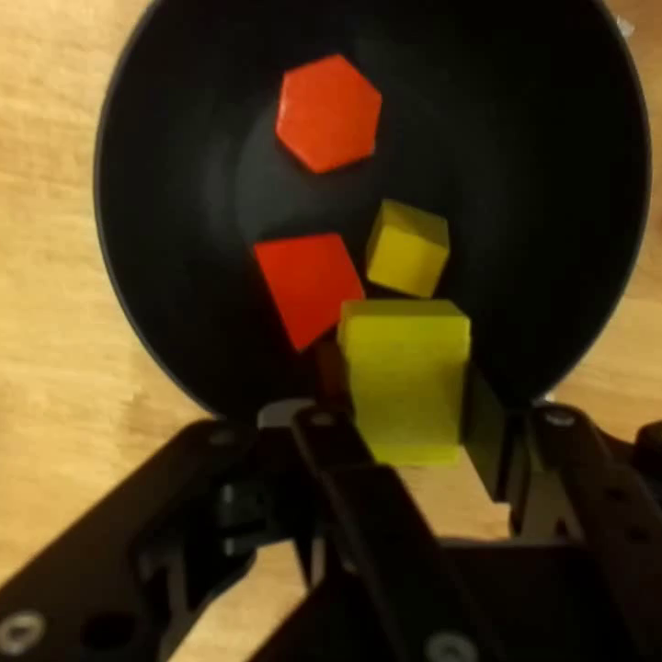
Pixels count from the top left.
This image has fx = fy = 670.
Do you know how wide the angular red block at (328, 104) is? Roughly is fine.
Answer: 4 cm
